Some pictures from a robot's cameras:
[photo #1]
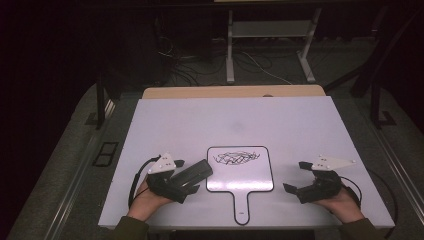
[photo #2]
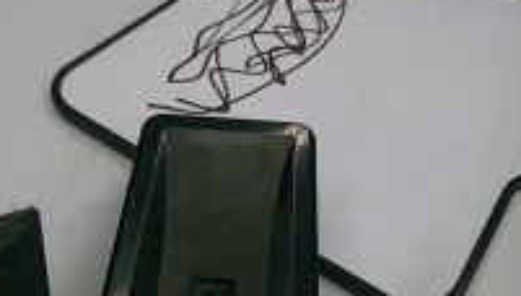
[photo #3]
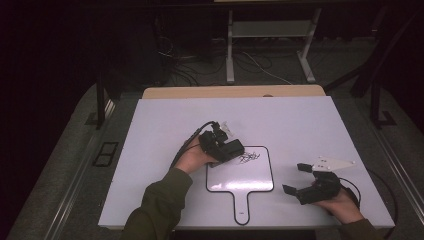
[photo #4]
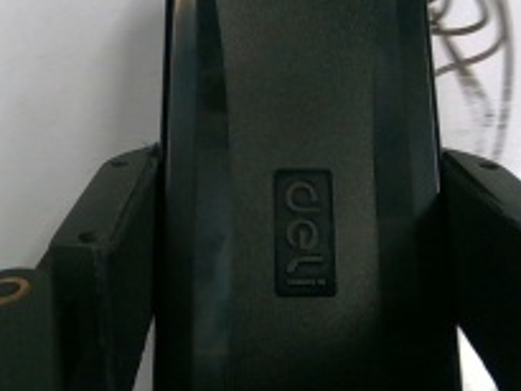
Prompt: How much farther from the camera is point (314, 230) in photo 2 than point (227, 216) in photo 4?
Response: 5.9 centimeters

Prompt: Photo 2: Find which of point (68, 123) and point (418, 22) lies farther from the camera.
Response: Point (418, 22)

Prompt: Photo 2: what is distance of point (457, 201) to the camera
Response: 18.5 centimeters

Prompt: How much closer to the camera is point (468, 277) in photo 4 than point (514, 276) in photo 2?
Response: 8.9 centimeters

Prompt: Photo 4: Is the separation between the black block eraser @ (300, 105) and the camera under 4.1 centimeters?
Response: No

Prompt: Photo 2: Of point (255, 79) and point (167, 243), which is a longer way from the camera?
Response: Point (255, 79)

